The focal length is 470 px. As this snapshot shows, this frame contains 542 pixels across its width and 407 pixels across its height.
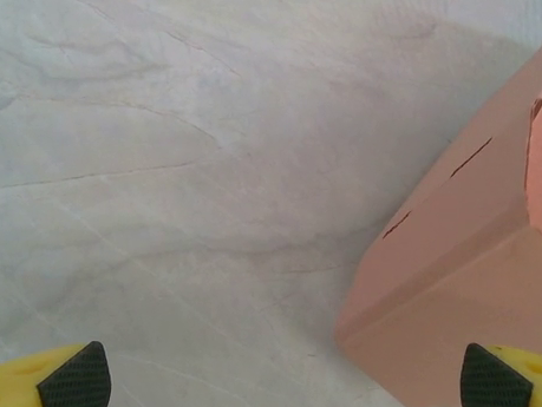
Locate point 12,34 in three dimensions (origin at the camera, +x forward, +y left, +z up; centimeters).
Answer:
(24.1, 13.4, 8.8)

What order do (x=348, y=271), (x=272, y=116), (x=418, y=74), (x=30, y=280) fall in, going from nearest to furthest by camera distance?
(x=30, y=280)
(x=348, y=271)
(x=272, y=116)
(x=418, y=74)

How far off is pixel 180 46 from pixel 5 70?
0.094 m

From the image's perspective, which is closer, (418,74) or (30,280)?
(30,280)

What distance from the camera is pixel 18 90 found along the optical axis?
0.223 meters

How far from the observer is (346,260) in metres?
0.226

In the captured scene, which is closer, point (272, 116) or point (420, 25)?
point (272, 116)

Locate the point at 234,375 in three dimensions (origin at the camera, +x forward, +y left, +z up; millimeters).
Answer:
(181, 14, -67)

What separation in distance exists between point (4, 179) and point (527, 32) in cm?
45.7

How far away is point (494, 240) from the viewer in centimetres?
11.9

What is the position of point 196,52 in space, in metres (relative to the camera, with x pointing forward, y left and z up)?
(0.275, 0.044, 0.090)

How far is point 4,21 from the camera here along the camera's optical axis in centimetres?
24.4

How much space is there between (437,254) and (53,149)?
171 mm

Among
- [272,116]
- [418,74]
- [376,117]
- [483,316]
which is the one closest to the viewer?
[483,316]

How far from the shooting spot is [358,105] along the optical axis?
29.4 cm

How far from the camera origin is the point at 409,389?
16.9 cm

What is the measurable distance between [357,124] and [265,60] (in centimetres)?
7.0

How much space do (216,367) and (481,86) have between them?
29.5cm

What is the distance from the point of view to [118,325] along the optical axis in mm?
178

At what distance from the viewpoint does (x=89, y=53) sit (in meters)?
0.249

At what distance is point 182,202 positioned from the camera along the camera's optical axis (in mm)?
216

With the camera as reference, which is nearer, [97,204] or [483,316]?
[483,316]

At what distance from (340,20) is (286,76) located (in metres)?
0.090
